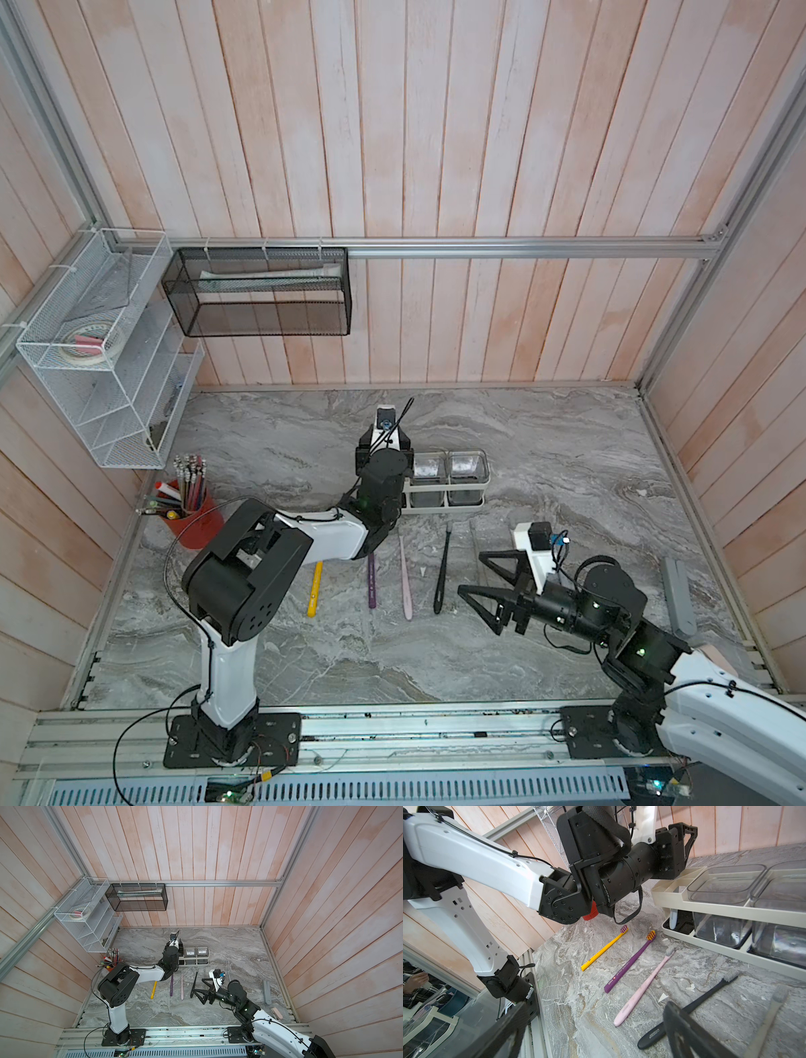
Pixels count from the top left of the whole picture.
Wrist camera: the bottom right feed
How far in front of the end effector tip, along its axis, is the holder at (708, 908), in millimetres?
About 149 millimetres.
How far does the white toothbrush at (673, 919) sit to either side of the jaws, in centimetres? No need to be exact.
17 centimetres right.
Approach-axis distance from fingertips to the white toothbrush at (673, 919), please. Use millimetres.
About 234 millimetres.
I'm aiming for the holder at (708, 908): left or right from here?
Right.
